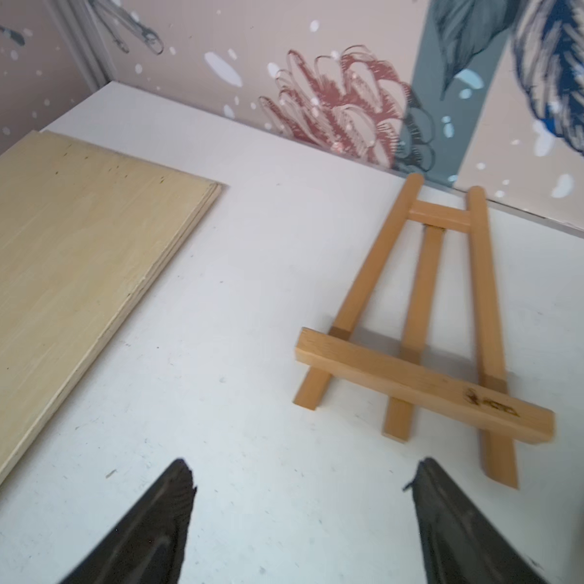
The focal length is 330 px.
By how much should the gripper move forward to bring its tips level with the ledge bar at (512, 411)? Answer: About 0.110 m
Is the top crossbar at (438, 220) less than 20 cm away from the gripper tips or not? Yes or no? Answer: No
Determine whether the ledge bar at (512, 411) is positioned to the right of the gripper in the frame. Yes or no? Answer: Yes
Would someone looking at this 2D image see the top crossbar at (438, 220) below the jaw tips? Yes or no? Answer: No
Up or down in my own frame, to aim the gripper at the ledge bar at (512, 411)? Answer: Down
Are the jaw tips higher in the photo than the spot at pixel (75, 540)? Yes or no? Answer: Yes
